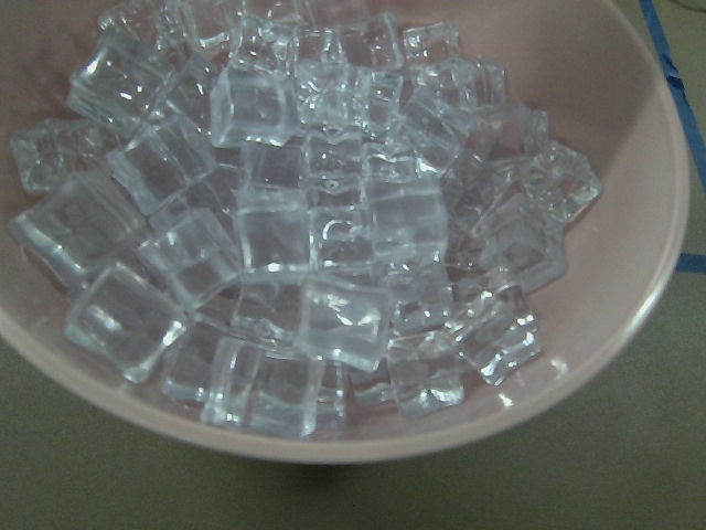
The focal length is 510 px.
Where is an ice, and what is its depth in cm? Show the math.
Location: (121, 319)
Edges: (82, 292), (164, 351)
Span in the image = sqrt((164 - 82)^2 + (351 - 292)^2) = 101 px
Physical span ≈ 2.4 cm
Depth = focal length * physical span / span in the image = 510 * 2.4 / 101 = 12.1 cm
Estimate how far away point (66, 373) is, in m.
0.095
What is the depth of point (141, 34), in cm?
18.3
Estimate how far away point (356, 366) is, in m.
0.146
